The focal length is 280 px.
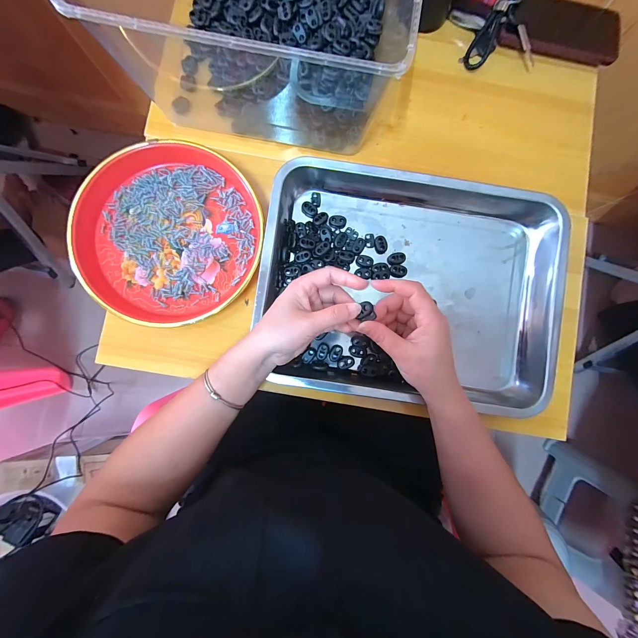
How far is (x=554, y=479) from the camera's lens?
889 mm

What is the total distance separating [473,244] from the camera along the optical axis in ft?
1.22

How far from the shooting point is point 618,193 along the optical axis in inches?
32.92

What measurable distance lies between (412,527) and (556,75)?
2.162 ft

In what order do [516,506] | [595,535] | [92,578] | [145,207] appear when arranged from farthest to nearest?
1. [595,535]
2. [145,207]
3. [516,506]
4. [92,578]

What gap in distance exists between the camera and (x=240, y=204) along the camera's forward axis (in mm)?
367

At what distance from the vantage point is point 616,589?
0.69m

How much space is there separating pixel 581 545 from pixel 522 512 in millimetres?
1171

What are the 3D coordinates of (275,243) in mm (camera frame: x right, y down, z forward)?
(-52, -90, 339)

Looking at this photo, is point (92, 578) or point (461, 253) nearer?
point (92, 578)

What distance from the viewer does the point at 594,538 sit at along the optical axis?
967 millimetres

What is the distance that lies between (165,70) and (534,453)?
1.33 metres

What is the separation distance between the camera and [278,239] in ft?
1.14

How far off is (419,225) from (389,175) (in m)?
0.07

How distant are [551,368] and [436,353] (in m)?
0.18

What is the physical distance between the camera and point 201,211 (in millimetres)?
366

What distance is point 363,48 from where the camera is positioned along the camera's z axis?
0.37 metres

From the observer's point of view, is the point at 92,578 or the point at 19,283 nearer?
the point at 92,578

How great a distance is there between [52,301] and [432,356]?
3.610ft

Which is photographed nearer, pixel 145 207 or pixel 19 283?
pixel 145 207

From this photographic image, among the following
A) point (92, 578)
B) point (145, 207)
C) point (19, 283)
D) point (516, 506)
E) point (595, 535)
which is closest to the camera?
point (92, 578)

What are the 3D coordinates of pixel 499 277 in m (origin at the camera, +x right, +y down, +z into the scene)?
(0.236, -0.054, 0.372)

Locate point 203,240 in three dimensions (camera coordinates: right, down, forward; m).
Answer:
(-0.147, -0.100, 0.362)
